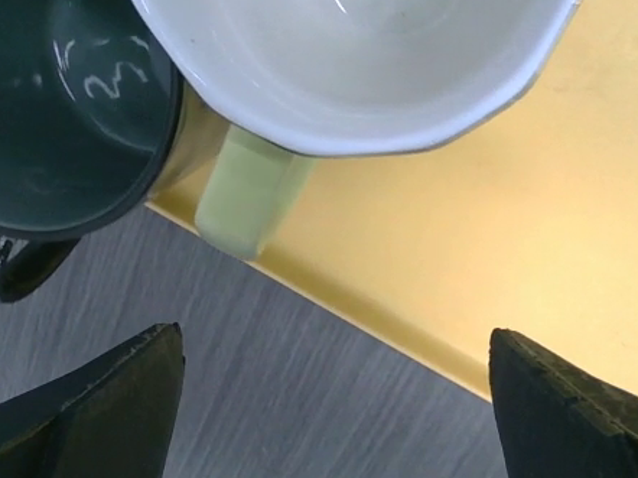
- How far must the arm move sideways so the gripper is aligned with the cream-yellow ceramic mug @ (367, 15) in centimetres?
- 1.0 cm to the right
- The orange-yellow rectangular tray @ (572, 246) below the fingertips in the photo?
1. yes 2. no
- 2
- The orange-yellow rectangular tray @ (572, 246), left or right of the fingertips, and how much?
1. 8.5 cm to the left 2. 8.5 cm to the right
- 2
